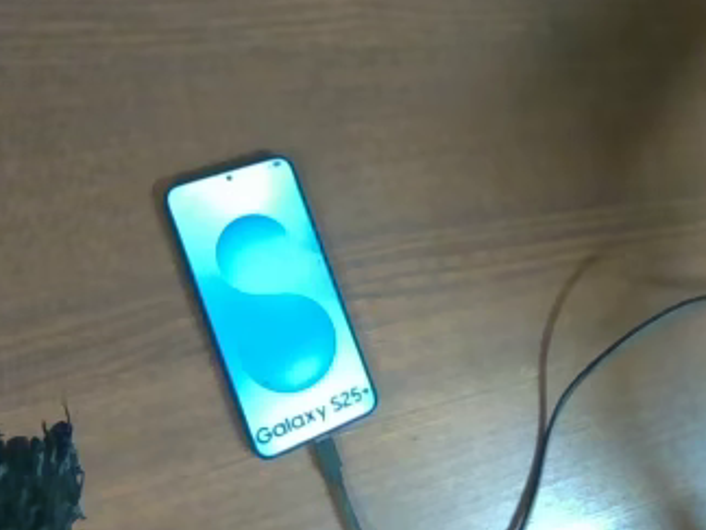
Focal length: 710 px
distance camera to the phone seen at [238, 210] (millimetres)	398
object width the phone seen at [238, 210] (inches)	3.0
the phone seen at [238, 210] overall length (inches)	6.2
